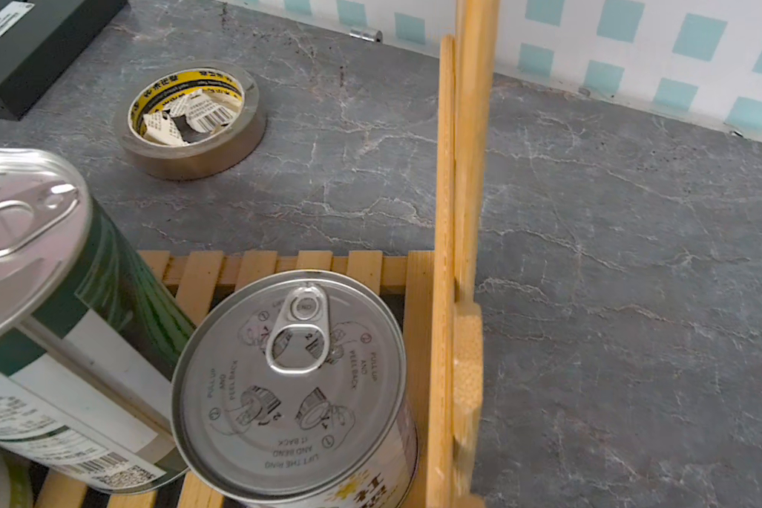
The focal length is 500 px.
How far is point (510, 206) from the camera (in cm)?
34.3
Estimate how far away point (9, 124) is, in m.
0.380
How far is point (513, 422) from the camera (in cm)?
26.2
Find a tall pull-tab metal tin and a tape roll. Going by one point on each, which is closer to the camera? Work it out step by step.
Tall pull-tab metal tin: pixel (294, 431), depth ≈ 15.3 cm
Tape roll: pixel (190, 124), depth ≈ 36.3 cm
Depths: 15.3 < 36.3
Answer: tall pull-tab metal tin
